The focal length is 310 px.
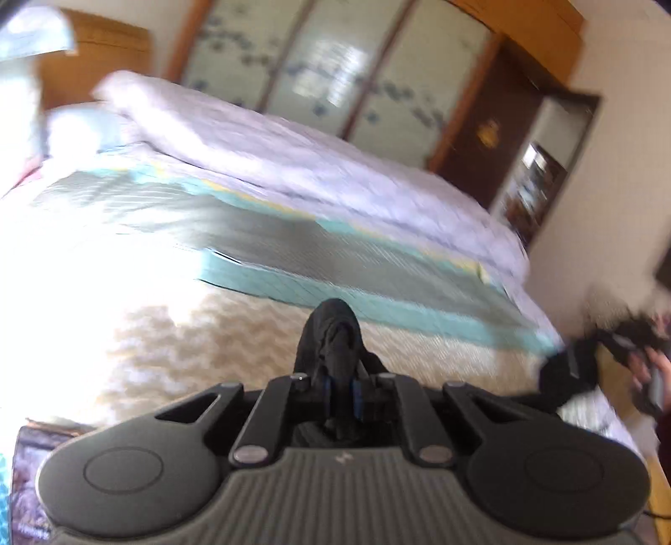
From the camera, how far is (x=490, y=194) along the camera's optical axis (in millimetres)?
2692

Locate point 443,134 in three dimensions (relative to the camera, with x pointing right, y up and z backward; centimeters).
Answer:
(76.0, 116.0, -209.0)

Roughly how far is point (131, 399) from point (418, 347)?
447 mm

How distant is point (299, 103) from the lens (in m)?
1.891

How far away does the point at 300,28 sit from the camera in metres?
1.553

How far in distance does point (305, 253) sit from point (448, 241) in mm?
698

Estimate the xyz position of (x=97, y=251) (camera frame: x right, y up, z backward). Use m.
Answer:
(-0.380, 0.054, -0.369)

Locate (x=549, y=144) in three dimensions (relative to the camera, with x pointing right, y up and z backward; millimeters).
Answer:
(1974, 1364, -2292)

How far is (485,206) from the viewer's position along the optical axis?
2.759 metres

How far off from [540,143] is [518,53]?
40.35 inches

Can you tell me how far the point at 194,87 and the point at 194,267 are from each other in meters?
2.013

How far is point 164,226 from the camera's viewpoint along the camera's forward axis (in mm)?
494

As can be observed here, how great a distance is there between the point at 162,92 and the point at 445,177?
2.260 meters

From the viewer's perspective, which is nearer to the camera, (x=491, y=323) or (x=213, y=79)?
(x=491, y=323)

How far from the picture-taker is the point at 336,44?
1653mm

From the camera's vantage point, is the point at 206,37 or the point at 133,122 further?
the point at 206,37

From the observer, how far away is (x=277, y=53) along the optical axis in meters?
1.643

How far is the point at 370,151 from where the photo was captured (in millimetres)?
2139

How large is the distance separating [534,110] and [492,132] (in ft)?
1.900

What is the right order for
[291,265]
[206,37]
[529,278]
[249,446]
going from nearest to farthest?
[249,446] < [291,265] < [206,37] < [529,278]

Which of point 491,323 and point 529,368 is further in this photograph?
point 491,323

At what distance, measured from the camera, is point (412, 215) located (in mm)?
1097

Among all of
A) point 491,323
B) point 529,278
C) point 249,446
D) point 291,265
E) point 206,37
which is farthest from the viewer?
point 529,278
